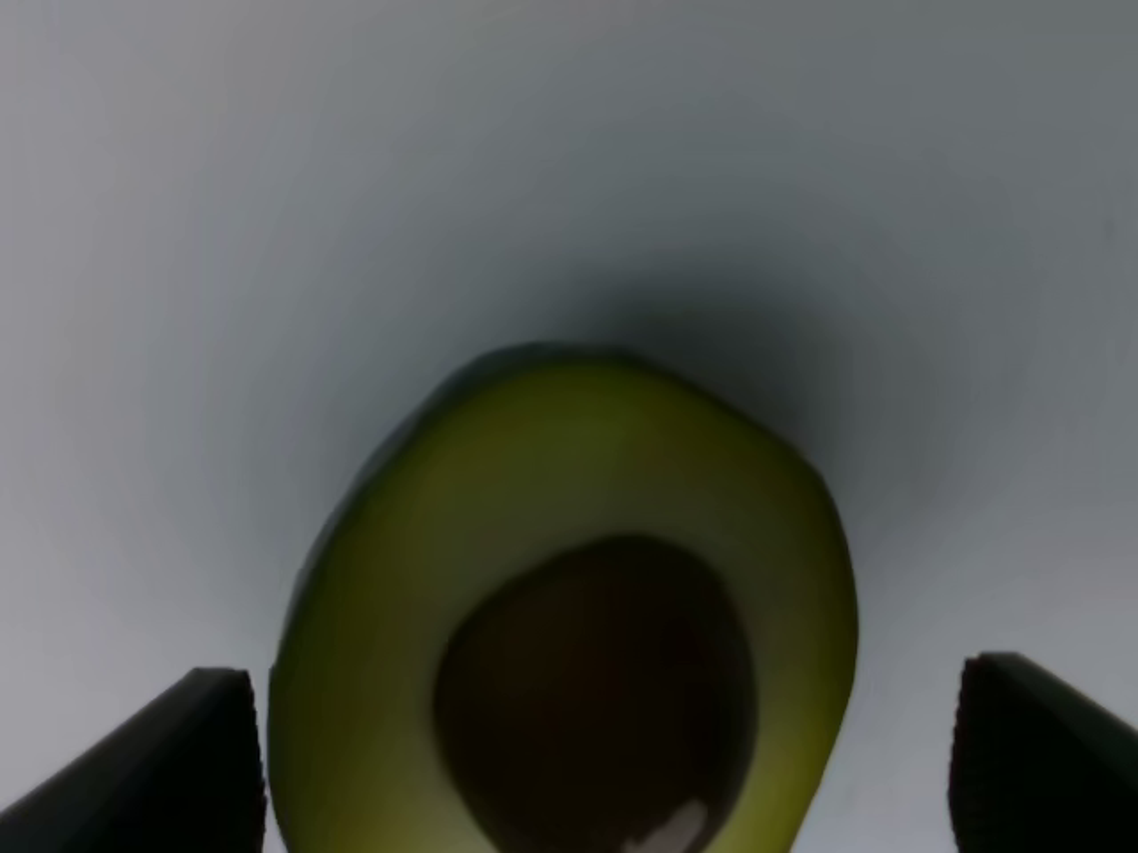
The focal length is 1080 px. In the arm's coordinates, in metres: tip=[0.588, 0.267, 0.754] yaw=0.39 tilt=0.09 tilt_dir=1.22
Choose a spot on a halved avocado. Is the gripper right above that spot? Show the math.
Halved avocado: pixel (569, 622)
Where the gripper would land: (608, 696)
Gap right in the picture ≈ -0.005 m
Gap up in the picture ≈ 0.017 m
Picture right, in the arm's axes = (cos(yaw), sin(yaw)) = (cos(0.39), sin(0.39)) = (0.925, 0.380)
Picture up, in the arm's axes = (-sin(yaw), cos(yaw)) = (-0.380, 0.925)
Move = gap right × picture right + gap up × picture up = -0.005 × (0.925, 0.380) + 0.017 × (-0.380, 0.925) = (-0.011, 0.014) m
Goal = tip + move = (0.588, 0.267) + (-0.011, 0.014) = (0.577, 0.281) m
Distance to move = √((-0.011)² + 0.014²) = 0.018 m
Lined up (within 0.02 m)? 0.018 < 0.02, so yes
